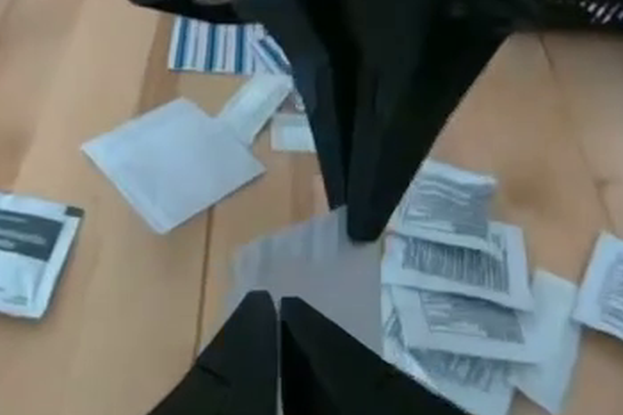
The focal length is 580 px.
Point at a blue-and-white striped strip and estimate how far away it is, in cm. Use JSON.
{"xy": [210, 47], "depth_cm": 31.5}
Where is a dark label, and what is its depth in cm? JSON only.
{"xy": [0, 230], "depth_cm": 22.9}
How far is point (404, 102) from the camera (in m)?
0.15
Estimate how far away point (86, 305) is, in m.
0.22
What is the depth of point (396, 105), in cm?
15.4
